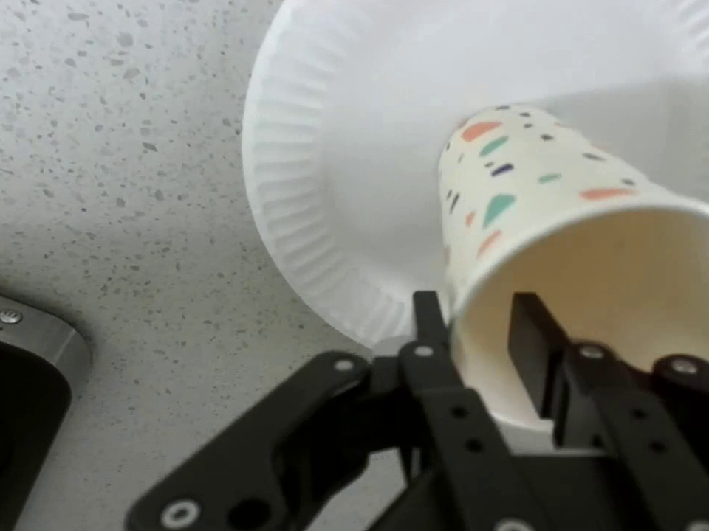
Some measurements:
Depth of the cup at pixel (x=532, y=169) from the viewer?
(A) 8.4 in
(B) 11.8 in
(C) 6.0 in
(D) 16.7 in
C

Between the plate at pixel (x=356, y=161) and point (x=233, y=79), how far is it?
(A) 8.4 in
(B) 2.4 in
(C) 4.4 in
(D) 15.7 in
B

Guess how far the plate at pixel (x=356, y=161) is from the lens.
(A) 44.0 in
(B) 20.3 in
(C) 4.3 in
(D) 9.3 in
D

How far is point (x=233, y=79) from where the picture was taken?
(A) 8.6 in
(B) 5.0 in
A

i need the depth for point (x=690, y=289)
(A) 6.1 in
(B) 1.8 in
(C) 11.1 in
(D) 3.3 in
A

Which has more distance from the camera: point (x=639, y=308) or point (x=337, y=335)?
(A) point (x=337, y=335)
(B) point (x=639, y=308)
A

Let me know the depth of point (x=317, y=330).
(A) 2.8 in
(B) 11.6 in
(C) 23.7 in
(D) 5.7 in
B

